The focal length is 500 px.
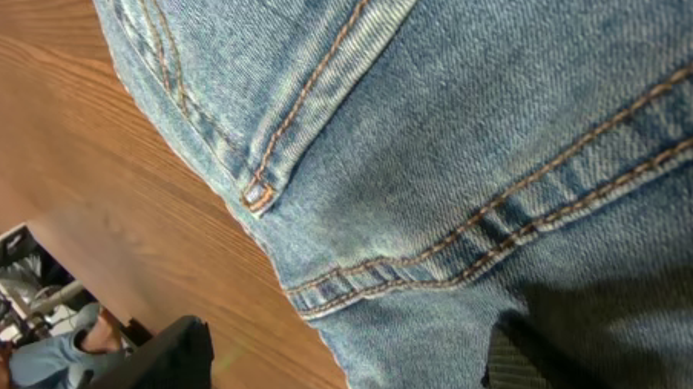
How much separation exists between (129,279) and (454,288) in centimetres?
49.6

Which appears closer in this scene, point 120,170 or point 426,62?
point 426,62

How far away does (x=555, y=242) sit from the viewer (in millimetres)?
76

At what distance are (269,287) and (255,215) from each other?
0.563 feet

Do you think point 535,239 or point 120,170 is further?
point 120,170

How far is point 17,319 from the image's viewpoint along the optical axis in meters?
2.66

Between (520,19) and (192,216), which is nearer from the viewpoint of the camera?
(520,19)

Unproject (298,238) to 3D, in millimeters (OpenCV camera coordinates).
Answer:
(-12, 10, 122)

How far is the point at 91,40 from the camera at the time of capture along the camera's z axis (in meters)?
0.27

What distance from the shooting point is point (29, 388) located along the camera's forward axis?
1.90 m

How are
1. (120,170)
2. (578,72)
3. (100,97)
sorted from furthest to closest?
(120,170) > (100,97) > (578,72)

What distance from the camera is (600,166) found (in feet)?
0.21

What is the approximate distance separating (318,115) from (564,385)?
0.06m

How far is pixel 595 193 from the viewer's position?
0.07 m

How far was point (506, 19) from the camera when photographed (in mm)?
64

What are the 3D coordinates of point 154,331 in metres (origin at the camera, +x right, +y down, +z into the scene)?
(-0.218, 0.154, 0.573)

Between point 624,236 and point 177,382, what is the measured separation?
0.07 m

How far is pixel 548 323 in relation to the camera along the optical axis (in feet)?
0.28

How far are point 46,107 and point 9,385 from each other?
1929 millimetres

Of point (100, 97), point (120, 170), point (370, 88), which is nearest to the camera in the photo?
point (370, 88)

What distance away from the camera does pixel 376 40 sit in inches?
3.06

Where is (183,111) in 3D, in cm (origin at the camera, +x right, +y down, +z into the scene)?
(-4.0, -2.1, 12.1)

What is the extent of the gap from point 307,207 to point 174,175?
0.21m
